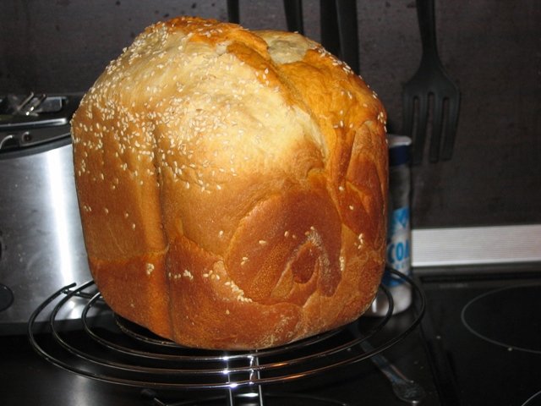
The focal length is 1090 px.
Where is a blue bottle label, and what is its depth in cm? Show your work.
Position in the image: (398, 245)
Edge pixels: (395, 285), (401, 207)
Size in the image = √((401 − 395)² + (285 − 207)²) = 78 px
Actual size ≈ 6.7 cm
Distance = focal length × actual size ÷ size in the image = 1090 × 6.7 ÷ 78 = 93.6 cm
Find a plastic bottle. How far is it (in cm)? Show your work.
Position in the image: (397, 229)
Edge pixels: (394, 312), (401, 136)
Size in the image = √((401 − 394)² + (312 − 136)²) = 176 px
Actual size ≈ 14.9 cm
Distance = focal length × actual size ÷ size in the image = 1090 × 14.9 ÷ 176 = 92.3 cm
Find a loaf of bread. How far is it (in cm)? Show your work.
Position in the image: (232, 184)
Edge pixels: (143, 32), (318, 331)
Size in the image = √((318 − 143)² + (331 − 32)²) = 346 px
Actual size ≈ 21.4 cm
Distance = focal length × actual size ÷ size in the image = 1090 × 21.4 ÷ 346 = 67.4 cm
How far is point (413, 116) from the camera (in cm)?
99.1
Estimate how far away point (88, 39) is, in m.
0.98
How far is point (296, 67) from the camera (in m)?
0.69
